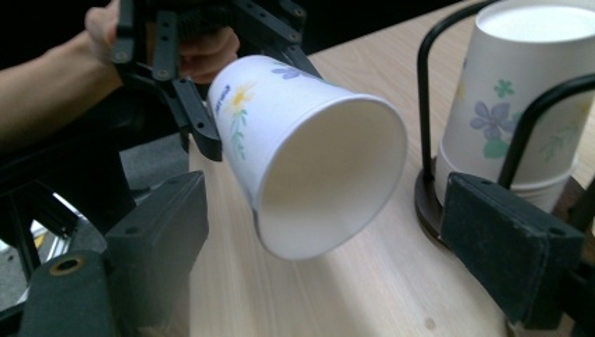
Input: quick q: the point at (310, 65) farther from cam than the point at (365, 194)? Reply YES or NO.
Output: YES.
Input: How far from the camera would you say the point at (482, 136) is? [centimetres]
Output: 16.1
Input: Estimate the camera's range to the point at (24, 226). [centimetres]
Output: 108.9
